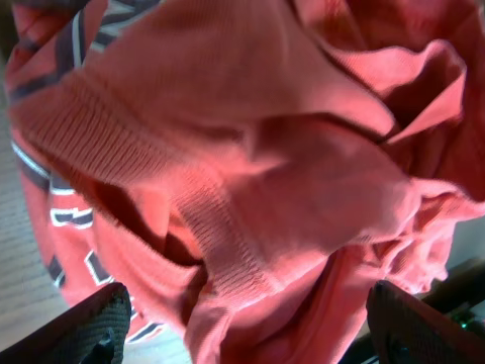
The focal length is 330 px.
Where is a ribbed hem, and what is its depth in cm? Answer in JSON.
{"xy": [73, 121], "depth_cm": 7.7}
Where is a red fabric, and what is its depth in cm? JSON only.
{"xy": [282, 135], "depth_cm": 10.5}
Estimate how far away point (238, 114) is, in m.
0.092
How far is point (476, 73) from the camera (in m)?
0.122
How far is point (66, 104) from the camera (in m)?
0.076
